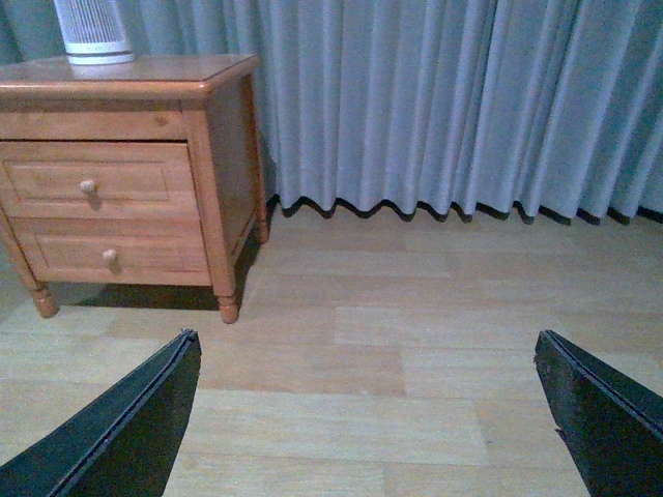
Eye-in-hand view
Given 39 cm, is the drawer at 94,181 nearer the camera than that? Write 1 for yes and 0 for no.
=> 0
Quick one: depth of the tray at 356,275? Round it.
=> Not in frame
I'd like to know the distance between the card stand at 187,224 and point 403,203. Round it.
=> No card stand in this image
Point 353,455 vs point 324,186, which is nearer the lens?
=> Point 353,455
